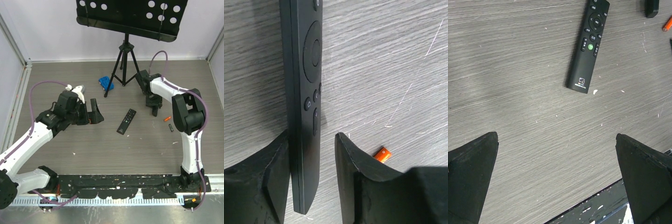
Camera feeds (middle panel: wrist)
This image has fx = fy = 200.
Input: Can you see whether the orange battery at (381, 154) or point (314, 11) is farther from the camera?
Output: the orange battery at (381, 154)
Input: how far away is the remote control at (305, 70) from the camera in this shot
Measure in cm.
Output: approx. 10.6 cm
Input: camera distance: point (375, 58) less than point (299, 54)?
Output: no
Input: Quick one: depth of point (291, 168)? Measure in cm.
Output: approx. 12.6 cm
Input: closer one? point (236, 124) / point (310, 12)
Output: point (310, 12)
